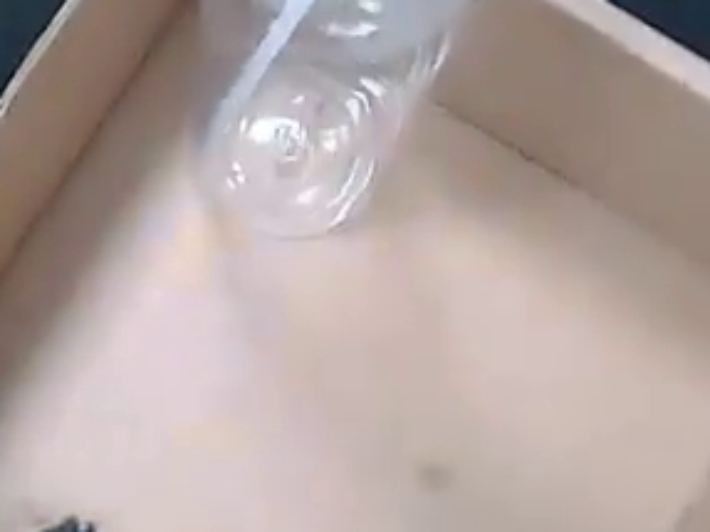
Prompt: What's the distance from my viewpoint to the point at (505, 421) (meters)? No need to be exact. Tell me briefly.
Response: Maybe 0.24 metres.

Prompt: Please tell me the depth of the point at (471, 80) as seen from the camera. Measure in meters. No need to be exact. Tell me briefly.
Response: About 0.24 metres.

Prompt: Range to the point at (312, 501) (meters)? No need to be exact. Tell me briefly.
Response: Depth: 0.23 metres.

